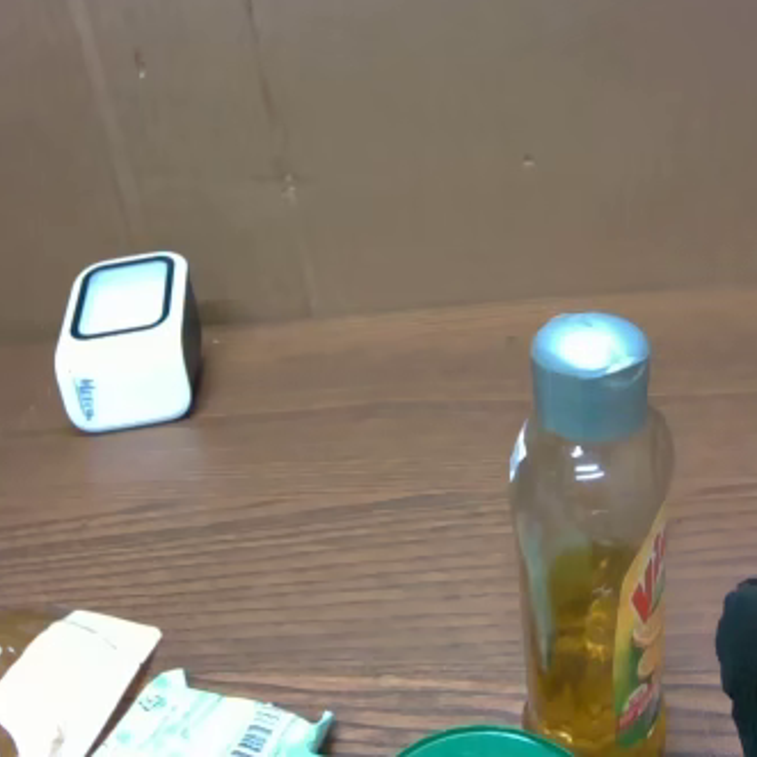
How far are the tips of the gripper jaws from the bottle at (593, 444)?
(A) 0.18 m
(B) 0.12 m
B

vertical offset of the brown packet from the tool axis in the gripper's frame?
(A) 0.18 m down
(B) 0.18 m up
A

L/R offset to the brown packet from the tips?
(A) 0.13 m right
(B) 0.13 m left
B

How far ahead of the fingertips, along the approach axis, is the brown packet?
(A) 0.09 m
(B) 0.16 m
B

